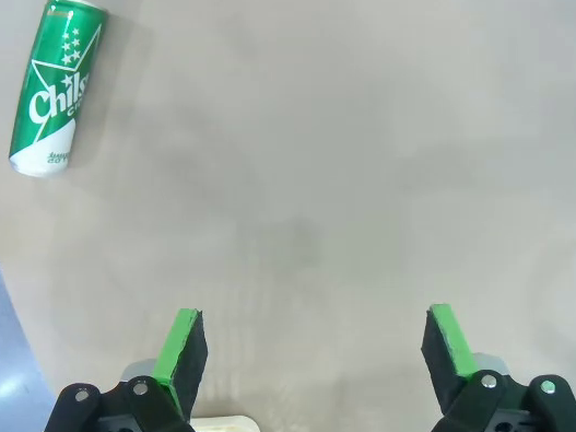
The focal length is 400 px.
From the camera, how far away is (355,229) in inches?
10.88

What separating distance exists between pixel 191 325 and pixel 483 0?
0.276 meters

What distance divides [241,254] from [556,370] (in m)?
0.299

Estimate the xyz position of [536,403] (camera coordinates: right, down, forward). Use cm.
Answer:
(6.2, 4.7, 7.8)

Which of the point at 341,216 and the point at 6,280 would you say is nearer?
the point at 341,216

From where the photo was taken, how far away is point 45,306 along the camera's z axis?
32.8 centimetres

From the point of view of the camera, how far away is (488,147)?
25.3cm

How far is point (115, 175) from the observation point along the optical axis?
11.42 inches

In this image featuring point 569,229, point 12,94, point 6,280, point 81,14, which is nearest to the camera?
point 81,14

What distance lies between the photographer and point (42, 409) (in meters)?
1.483

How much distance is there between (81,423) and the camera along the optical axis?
77 millimetres

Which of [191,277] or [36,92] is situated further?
[191,277]

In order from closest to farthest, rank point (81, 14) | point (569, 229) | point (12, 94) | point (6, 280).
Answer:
point (81, 14) < point (569, 229) < point (12, 94) < point (6, 280)

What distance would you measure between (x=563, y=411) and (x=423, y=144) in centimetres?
21.2

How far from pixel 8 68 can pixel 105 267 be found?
0.208 meters

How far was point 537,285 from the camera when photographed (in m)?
0.268

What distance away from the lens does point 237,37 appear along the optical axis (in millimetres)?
258

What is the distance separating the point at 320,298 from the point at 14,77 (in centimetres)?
32.9

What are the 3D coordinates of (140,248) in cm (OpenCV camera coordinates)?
(-11.7, 2.6, 30.1)

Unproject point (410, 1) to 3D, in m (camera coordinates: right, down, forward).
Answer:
(0.084, -0.148, 0.238)

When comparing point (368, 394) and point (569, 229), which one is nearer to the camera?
point (569, 229)

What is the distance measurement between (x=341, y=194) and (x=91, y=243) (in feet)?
0.684

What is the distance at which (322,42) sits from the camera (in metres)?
0.252
